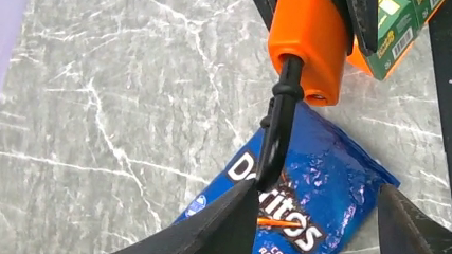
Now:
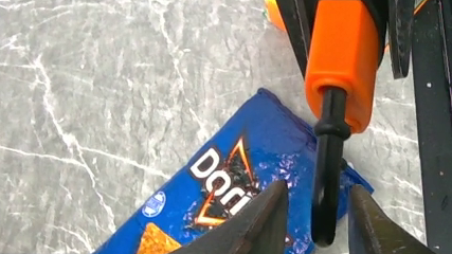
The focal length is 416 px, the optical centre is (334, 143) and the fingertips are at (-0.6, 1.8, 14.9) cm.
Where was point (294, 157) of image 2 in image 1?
[323, 156]
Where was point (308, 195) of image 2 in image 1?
[338, 191]
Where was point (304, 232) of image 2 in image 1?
[335, 227]
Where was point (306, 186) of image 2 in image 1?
[335, 183]
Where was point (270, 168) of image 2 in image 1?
[301, 168]
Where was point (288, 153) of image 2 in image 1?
[317, 153]
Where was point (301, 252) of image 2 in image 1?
[333, 246]
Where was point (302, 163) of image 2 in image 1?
[330, 161]
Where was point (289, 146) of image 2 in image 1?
[318, 146]
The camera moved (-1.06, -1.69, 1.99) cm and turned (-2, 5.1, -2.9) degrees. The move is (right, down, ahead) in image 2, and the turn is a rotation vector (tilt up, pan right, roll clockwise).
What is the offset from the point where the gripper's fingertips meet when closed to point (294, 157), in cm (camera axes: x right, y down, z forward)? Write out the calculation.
Same point in image 1: (323, 156)
Lens distortion: small
With the camera's turn undone = (323, 156) rotated by (2, -5.1, 2.9) degrees = (286, 140)
Parallax in y = 140 - 157 = -17 px
Pixels from centre = 140 - 143 = -3 px
Depth = (focal length * move down - pixels from centre * move ahead) / parallax = (416 * (-1.69) - (-3) * 1.99) / (-17) = (-703.04 - (-5.97)) / (-17) = -697.07 / (-17) = 41.0 cm
Right of the camera = (x - centre x) * depth / focal length = (294 - 334) * 41.0 / 416 = -3.9 cm
Down from the camera = (y - centre y) * depth / focal length = (157 - 143) * 41.0 / 416 = 1.4 cm
Offset = (right, down, depth) - fingertips = (-3.9, 1.4, 41.0) - (-0.6, 1.8, 14.9) = (-3.3, -0.4, 26.1) cm
Would closing now pinch that exact spot? no
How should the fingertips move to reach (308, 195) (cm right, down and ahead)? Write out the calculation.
Same point in image 1: (338, 191)
Lens distortion: small
With the camera's turn undone = (338, 191) rotated by (2, -5.1, 2.9) degrees = (299, 176)
Parallax in y = 176 - 195 = -19 px
Pixels from centre = 176 - 143 = 33 px
Depth = (focal length * move down - pixels from centre * move ahead) / parallax = (416 * (-1.69) - 33 * 1.99) / (-19) = (-703.04 - 65.67) / (-19) = -768.71 / (-19) = 40.5 cm
Right of the camera = (x - centre x) * depth / focal length = (308 - 334) * 40.5 / 416 = -2.5 cm
Down from the camera = (y - centre y) * depth / focal length = (195 - 143) * 40.5 / 416 = 5.1 cm
Offset = (right, down, depth) - fingertips = (-2.5, 5.1, 40.5) - (-0.6, 1.8, 14.9) = (-1.9, 3.3, 25.6) cm
Would closing now pinch that exact spot? no
